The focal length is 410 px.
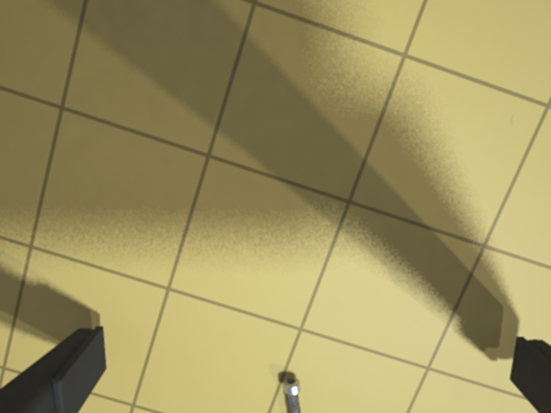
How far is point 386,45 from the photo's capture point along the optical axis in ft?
0.326

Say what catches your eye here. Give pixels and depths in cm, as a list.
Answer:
- bolt (292, 394): 11.4 cm

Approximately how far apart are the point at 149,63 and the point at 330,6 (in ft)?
0.149

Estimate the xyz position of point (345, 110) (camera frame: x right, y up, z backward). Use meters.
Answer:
(0.017, 0.024, -0.103)

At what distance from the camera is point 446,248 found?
11.1 centimetres

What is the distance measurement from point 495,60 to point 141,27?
0.086 m

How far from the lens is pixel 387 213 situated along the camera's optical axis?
4.27 inches

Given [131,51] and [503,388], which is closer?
[131,51]

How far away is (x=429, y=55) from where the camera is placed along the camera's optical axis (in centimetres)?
10.0

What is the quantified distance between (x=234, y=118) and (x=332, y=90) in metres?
0.025

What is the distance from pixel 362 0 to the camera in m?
0.097

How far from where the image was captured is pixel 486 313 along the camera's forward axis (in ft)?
0.377

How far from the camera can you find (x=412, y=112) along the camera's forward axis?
0.103 metres

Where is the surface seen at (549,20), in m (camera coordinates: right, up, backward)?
(0.065, 0.044, -0.099)

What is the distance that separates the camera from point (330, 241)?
110mm

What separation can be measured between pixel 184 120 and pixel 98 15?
0.031 meters
